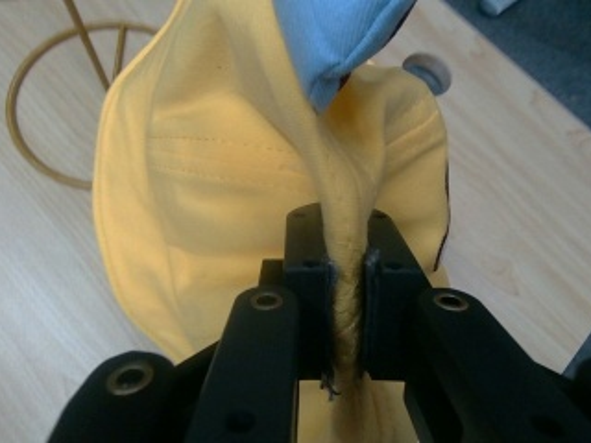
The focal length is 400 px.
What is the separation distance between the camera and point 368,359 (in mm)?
83

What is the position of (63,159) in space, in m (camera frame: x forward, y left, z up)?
(0.309, 0.180, 0.048)

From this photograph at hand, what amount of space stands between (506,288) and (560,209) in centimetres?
9.6

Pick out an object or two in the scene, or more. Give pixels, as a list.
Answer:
- wire stand [52, 102]

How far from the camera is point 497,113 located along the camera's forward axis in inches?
14.89

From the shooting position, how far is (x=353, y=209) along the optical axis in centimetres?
9.1

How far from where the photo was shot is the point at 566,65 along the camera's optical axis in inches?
48.29

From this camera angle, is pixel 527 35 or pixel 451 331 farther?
pixel 527 35

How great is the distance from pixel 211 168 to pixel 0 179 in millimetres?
249

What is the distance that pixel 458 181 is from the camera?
1.147 feet

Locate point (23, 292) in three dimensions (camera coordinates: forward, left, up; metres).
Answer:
(0.276, 0.189, -0.050)

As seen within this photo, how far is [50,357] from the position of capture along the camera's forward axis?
26.6 cm

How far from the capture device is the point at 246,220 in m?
0.137

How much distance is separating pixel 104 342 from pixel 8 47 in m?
0.261

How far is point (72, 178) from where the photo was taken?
30.4 cm

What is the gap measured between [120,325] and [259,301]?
240 millimetres

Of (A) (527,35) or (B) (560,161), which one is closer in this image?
(B) (560,161)

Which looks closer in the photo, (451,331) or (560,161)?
(451,331)
